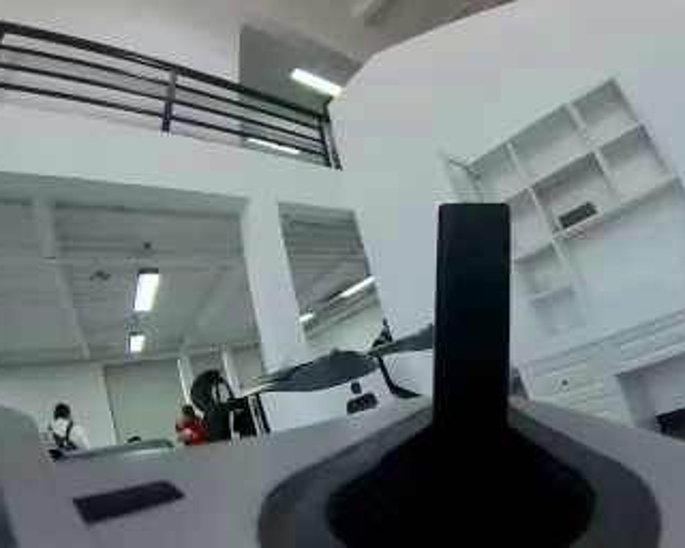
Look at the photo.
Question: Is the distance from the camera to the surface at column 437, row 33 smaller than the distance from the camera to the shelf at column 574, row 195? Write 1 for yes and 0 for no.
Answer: 0

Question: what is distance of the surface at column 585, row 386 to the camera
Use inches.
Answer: 40in

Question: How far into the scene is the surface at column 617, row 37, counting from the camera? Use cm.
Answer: 113cm

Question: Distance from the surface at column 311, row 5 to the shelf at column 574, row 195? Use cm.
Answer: 487cm

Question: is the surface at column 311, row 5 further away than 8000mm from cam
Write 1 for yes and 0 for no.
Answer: 0

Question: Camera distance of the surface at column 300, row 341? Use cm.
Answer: 232cm

